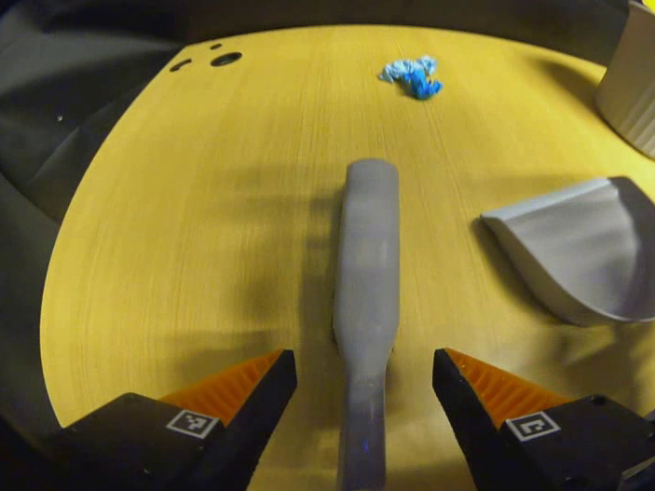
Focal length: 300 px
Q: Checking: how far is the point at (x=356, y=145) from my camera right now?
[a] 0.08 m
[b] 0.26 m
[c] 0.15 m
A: [b]
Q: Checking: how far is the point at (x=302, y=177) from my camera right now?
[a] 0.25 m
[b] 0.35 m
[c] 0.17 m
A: [a]
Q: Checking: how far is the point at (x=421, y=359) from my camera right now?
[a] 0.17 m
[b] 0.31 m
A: [a]
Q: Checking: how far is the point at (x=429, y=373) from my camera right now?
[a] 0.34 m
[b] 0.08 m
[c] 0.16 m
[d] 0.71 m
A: [c]
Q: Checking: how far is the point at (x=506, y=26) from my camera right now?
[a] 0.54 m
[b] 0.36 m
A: [b]
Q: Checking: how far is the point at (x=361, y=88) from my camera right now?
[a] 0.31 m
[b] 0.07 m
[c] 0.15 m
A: [a]
